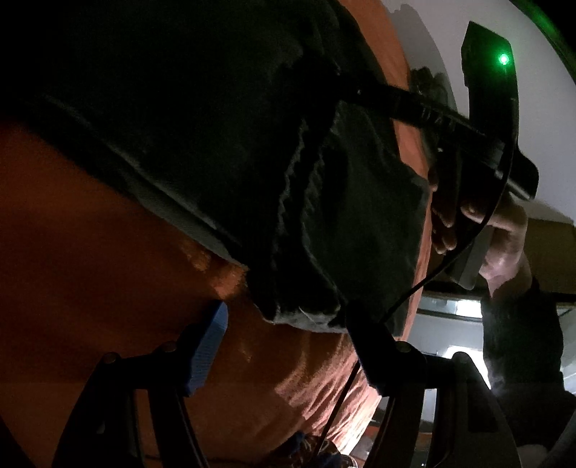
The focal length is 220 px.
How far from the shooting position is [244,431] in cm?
13.8

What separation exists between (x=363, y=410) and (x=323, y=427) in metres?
0.249

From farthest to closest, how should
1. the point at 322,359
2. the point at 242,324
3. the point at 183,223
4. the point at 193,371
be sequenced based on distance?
the point at 322,359 → the point at 242,324 → the point at 183,223 → the point at 193,371

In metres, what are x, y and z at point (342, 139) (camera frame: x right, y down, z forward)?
(0.050, -0.091, 0.182)

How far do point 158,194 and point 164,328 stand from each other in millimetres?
65

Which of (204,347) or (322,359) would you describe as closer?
(204,347)

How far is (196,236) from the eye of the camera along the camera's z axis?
10.2 centimetres

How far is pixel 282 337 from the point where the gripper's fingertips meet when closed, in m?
0.052

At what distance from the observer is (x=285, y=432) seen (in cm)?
18.5

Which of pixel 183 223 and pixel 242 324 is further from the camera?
pixel 242 324

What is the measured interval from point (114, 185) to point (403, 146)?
1.631 ft

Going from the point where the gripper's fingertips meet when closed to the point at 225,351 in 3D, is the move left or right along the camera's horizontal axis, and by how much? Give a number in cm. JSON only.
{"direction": "left", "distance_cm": 3.8}

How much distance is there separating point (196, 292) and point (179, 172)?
6.1cm

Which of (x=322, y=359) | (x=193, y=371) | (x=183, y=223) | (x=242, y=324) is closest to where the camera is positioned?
(x=193, y=371)

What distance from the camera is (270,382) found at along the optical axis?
0.513 ft

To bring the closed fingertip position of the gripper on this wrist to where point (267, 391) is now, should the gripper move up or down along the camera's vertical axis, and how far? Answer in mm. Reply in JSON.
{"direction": "down", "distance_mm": 89}

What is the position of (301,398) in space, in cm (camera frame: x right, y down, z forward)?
(1.5, 16.4, 19.1)

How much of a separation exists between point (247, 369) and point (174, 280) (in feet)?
0.283

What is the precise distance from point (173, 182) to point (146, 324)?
0.223ft

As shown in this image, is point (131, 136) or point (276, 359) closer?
point (131, 136)

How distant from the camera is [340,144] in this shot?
0.591 ft

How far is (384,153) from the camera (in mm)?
255

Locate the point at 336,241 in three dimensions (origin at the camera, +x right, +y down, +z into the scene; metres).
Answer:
(0.044, 0.000, 0.197)

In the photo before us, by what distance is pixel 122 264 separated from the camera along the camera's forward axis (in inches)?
3.05

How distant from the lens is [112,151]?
63 mm

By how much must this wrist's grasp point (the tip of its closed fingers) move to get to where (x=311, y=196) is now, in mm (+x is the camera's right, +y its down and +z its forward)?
(18, -67, 28)

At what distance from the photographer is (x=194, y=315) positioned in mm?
107
